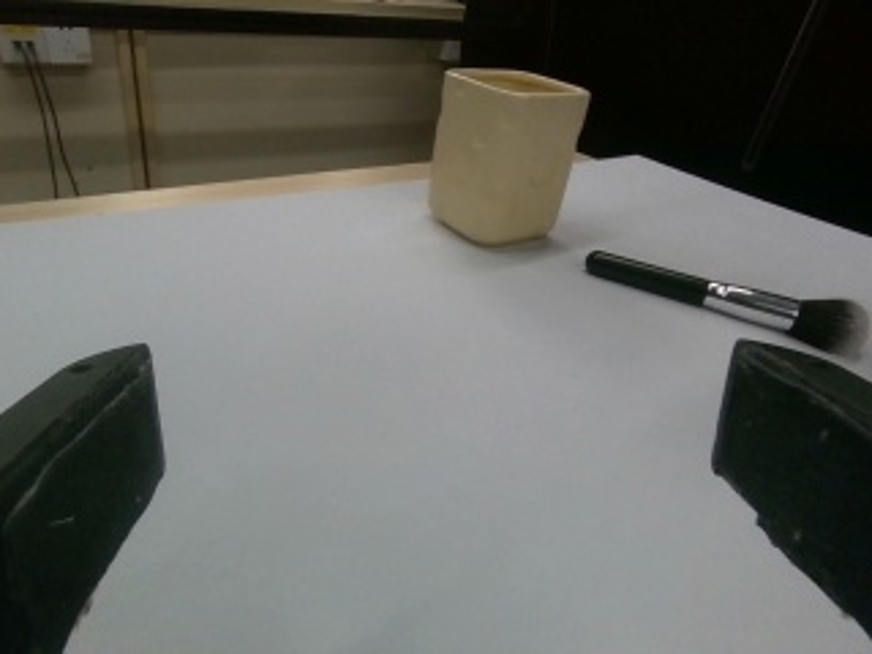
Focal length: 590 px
If you crop this photo a little at a time from the top edge, which of the cup or the black handle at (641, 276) gets cut off first?
the cup
Splitting the image down the middle and listing items per half, on which half's list, right or left, does the black handle appear?
right
Someone sees this photo reflected in a mirror. Which half, right or left, should they look at to find the black handle?
left
Printing this photo line by line beginning at the top, would the black handle start printing later than the cup?
yes
